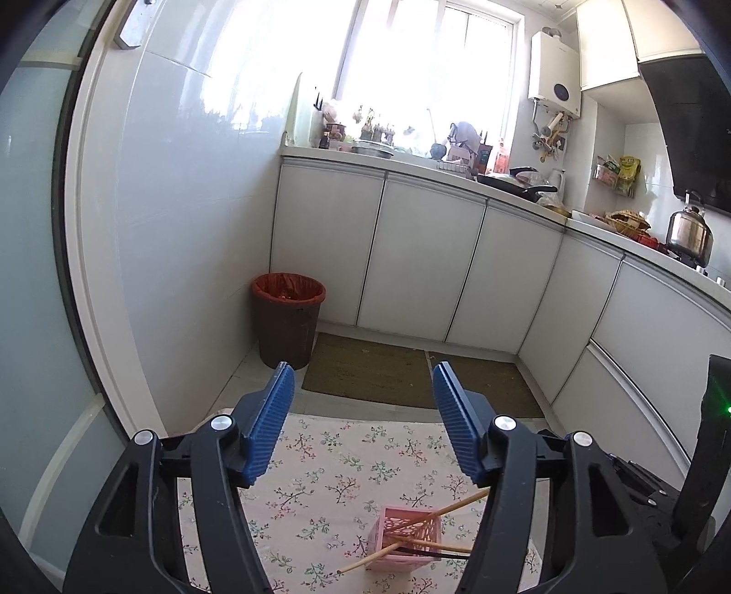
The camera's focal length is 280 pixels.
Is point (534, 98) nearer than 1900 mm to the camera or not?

Yes.

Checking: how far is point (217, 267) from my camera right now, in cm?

68.8 cm.

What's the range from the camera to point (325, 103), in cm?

124.1 cm.

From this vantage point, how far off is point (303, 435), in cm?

45.9 cm.

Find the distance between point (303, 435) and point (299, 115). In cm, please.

107.1 cm.

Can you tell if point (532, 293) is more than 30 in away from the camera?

Yes.

